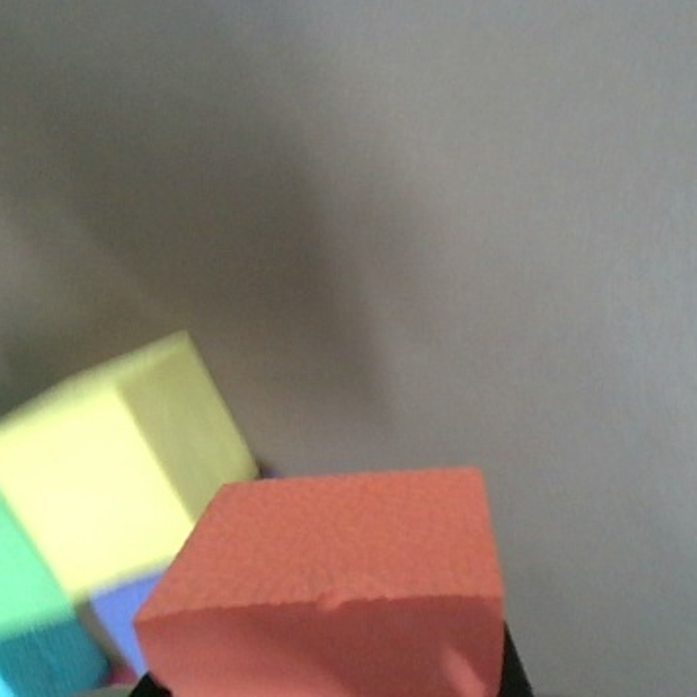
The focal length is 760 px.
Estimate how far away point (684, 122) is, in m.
0.24
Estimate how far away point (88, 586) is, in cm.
26.0
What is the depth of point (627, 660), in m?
0.31
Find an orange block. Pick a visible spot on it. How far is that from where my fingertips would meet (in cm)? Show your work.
Where the fingertips would meet: pixel (347, 677), depth ≈ 16.4 cm
Orange block: pixel (321, 625), depth ≈ 11.8 cm
Ahead = object depth - fingertip depth = 11.8 - 16.4 = -4.6 cm
Right of the fingertips ≈ -0.1 cm
Down from the fingertips ≈ -2.6 cm
Straight-line distance = √(ahead² + right² + down²) = √((-4.6)² + (-0.1)² + (-2.6)²) = 5.3 cm
